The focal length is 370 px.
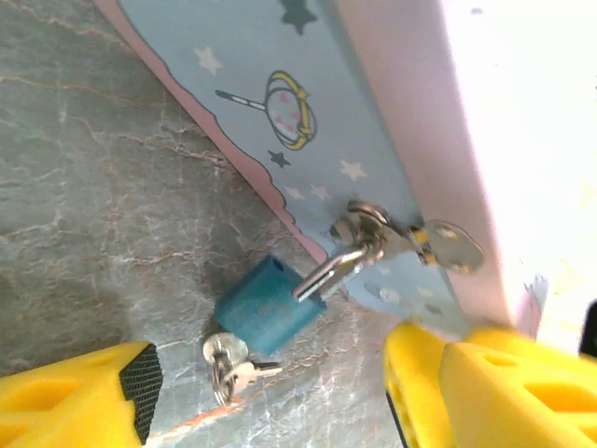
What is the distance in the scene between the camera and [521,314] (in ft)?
0.341

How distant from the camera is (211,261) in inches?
4.49

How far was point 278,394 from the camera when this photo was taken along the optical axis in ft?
0.483

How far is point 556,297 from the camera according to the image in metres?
0.568

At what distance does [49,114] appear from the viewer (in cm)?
7.8

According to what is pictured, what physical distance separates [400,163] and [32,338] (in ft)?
0.291

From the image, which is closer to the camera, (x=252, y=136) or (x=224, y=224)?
(x=252, y=136)

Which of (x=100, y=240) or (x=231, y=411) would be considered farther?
(x=231, y=411)

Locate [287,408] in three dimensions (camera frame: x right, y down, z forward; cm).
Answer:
(-0.3, 7.7, 15.3)

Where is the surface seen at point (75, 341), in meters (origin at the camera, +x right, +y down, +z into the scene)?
(-0.053, 0.028, 0.088)

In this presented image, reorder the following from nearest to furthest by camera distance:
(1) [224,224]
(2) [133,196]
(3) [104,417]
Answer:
1. (3) [104,417]
2. (2) [133,196]
3. (1) [224,224]

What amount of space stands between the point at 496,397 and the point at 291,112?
0.070 m

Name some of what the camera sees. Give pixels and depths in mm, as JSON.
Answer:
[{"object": "padlock", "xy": [270, 314], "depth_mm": 109}, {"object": "key", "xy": [239, 367], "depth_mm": 129}]

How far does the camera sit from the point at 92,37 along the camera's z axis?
0.081 metres

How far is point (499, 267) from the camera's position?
8.5cm

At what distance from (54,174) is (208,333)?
6.4 centimetres

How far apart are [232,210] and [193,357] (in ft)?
0.157

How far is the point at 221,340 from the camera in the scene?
121 millimetres
